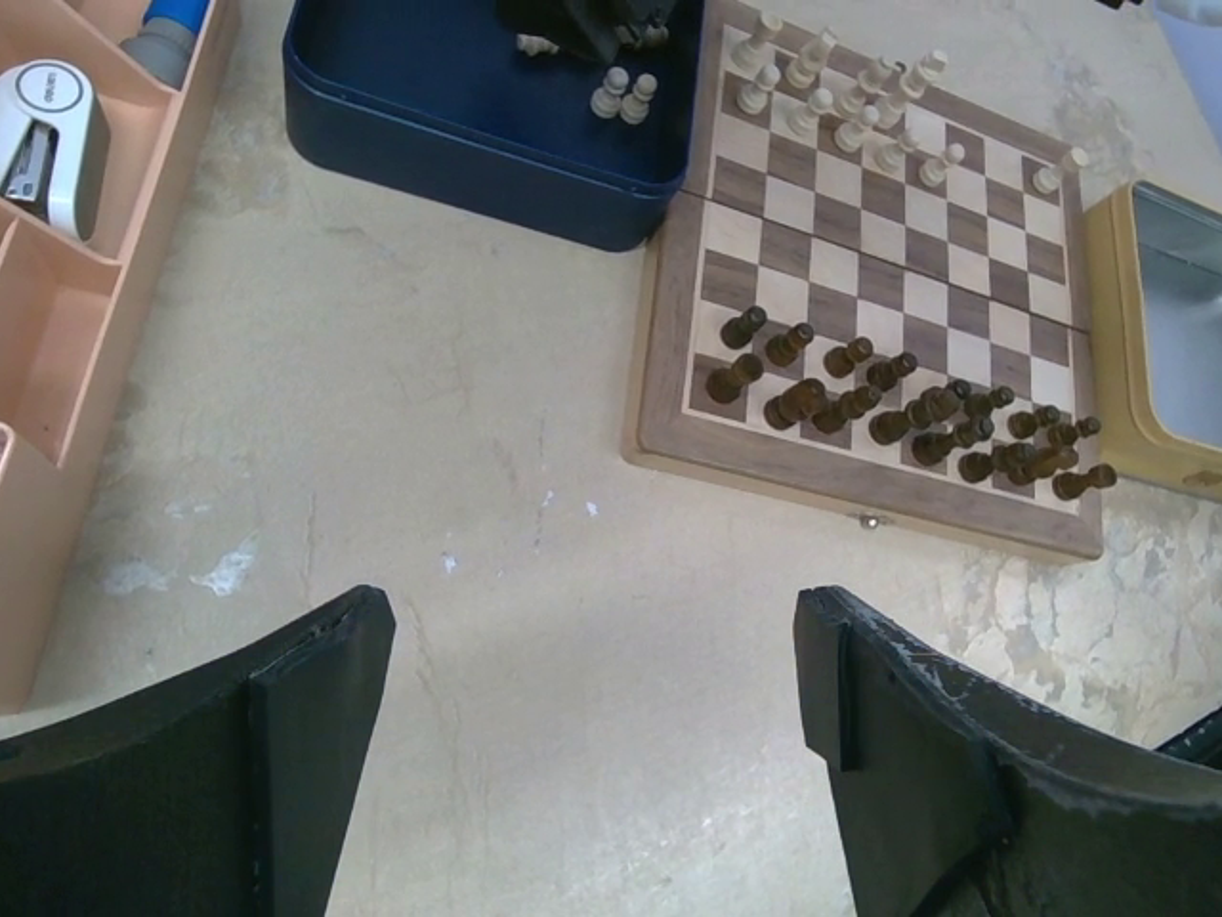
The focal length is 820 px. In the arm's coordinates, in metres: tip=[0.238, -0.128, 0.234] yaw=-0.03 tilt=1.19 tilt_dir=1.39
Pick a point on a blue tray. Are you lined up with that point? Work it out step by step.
Blue tray: pixel (382, 109)
Going straight down, the gripper lands at: (443, 686)
Error right in the picture ≈ -0.052 m
Error up in the picture ≈ 0.231 m
Picture right, in the arm's axes = (cos(yaw), sin(yaw)) = (cos(-0.03), sin(-0.03)) = (1.000, -0.030)
Picture up, in the arm's axes = (-sin(yaw), cos(yaw)) = (0.030, 1.000)
Move = error right · picture right + error up · picture up = -0.052 · (1.000, -0.030) + 0.231 · (0.030, 1.000) = (-0.045, 0.233) m
Target = tip + move = (0.238, -0.128) + (-0.045, 0.233) = (0.193, 0.105) m
Distance to move = √((-0.045)² + 0.233²) = 0.237 m
Lined up (within 0.02 m)? 0.237 ≥ 0.02, so no
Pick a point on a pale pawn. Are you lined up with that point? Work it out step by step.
Pale pawn: pixel (755, 94)
Going straight down, the gripper lands at: (443, 686)
Error right in the picture ≈ 0.138 m
Error up in the picture ≈ 0.315 m
Picture right, in the arm's axes = (cos(yaw), sin(yaw)) = (cos(-0.03), sin(-0.03)) = (1.000, -0.030)
Picture up, in the arm's axes = (-sin(yaw), cos(yaw)) = (0.030, 1.000)
Move = error right · picture right + error up · picture up = 0.138 · (1.000, -0.030) + 0.315 · (0.030, 1.000) = (0.147, 0.311) m
Target = tip + move = (0.238, -0.128) + (0.147, 0.311) = (0.385, 0.183) m
Distance to move = √(0.147² + 0.311²) = 0.344 m
Lined up (within 0.02 m)? 0.344 ≥ 0.02, so no
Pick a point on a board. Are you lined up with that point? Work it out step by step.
Board: pixel (888, 258)
Going straight down, the gripper lands at: (443, 686)
Error right in the picture ≈ 0.226 m
Error up in the picture ≈ 0.238 m
Picture right, in the arm's axes = (cos(yaw), sin(yaw)) = (cos(-0.03), sin(-0.03)) = (1.000, -0.030)
Picture up, in the arm's axes = (-sin(yaw), cos(yaw)) = (0.030, 1.000)
Move = error right · picture right + error up · picture up = 0.226 · (1.000, -0.030) + 0.238 · (0.030, 1.000) = (0.233, 0.231) m
Target = tip + move = (0.238, -0.128) + (0.233, 0.231) = (0.471, 0.103) m
Distance to move = √(0.233² + 0.231²) = 0.328 m
Lined up (within 0.02 m)? 0.328 ≥ 0.02, so no
